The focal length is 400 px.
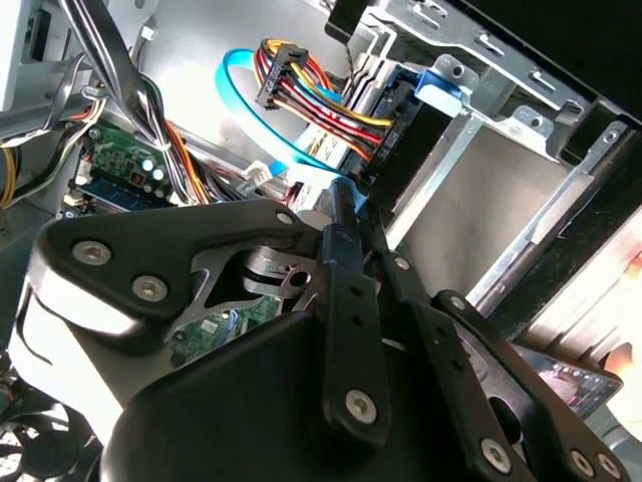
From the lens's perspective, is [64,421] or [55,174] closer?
[55,174]

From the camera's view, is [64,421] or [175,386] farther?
[64,421]

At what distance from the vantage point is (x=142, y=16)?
8.46 inches

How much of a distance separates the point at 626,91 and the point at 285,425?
14.4 centimetres

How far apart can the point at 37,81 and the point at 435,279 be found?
24.9 cm

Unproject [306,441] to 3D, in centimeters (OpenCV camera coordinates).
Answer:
(-0.2, 3.2, 6.3)

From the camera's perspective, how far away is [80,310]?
6.6 cm

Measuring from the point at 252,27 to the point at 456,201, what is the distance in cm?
18.4

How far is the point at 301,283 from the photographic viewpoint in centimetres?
11.6

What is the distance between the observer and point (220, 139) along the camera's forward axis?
30.7cm

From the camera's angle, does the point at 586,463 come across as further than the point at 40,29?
No

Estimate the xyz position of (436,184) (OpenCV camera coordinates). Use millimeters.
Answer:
(48, -22, 161)

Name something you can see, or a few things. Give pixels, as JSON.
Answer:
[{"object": "glossy blue ribbon cable", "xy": [231, 92]}]

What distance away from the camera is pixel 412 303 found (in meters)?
0.10

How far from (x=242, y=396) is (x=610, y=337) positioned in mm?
452

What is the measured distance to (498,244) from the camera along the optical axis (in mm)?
204

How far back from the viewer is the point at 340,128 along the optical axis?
0.15 m

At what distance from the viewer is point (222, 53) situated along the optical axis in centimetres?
28.1
